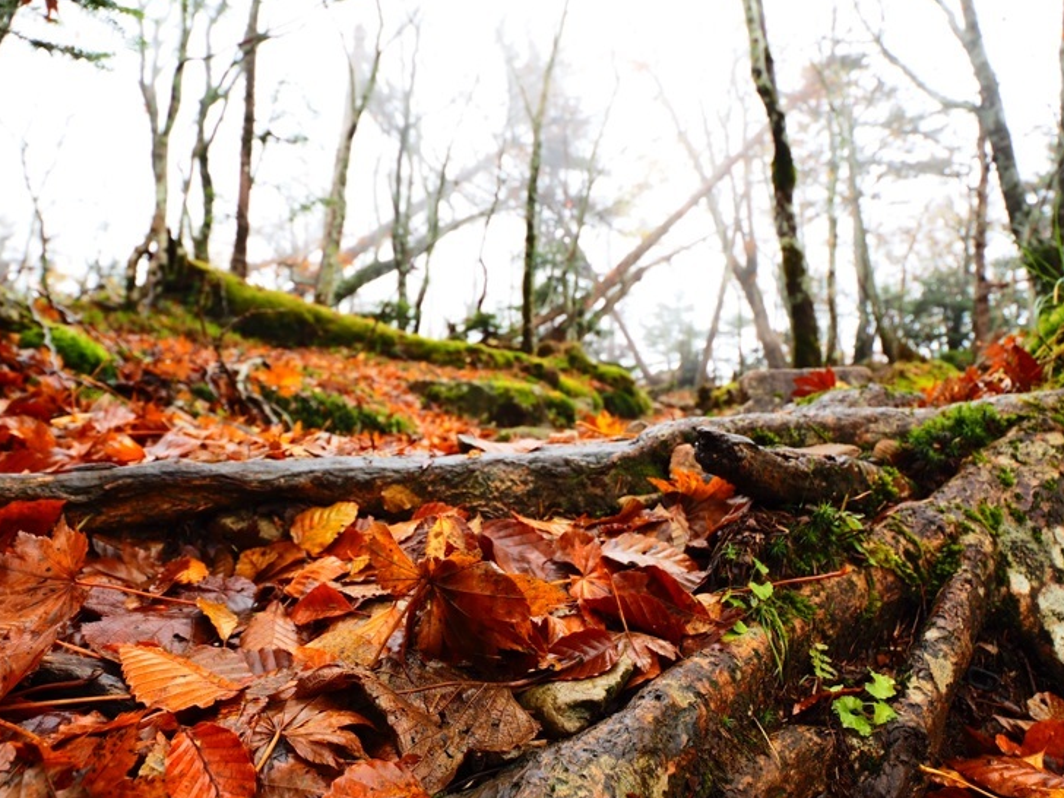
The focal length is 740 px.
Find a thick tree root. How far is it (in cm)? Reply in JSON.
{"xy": [925, 689], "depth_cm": 49.0}
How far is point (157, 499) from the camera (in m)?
0.601
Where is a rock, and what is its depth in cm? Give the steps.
Location: (576, 697)
Endpoints: (534, 716), (636, 667)
Size in the image = sqrt((636 - 534)^2 + (716 - 667)^2) = 113 px
True size: about 6.5 cm
Distance = focal length * true size / size in the image = 740 * 6.5 / 113 = 42.6 cm
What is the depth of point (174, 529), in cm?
61.6
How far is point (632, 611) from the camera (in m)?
0.482
